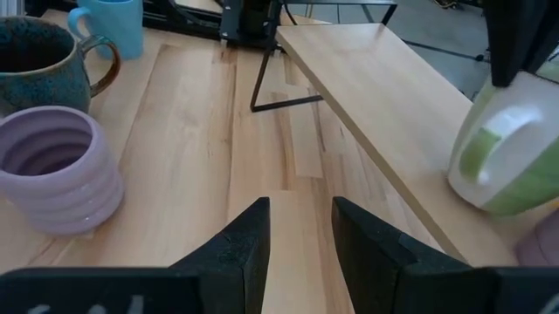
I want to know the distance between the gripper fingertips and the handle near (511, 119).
About 18.2 cm
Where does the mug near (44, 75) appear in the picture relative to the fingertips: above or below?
Above
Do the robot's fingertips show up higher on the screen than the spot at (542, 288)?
Yes
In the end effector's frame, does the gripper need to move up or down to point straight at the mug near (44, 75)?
Up
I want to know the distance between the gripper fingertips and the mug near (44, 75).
About 29.9 cm
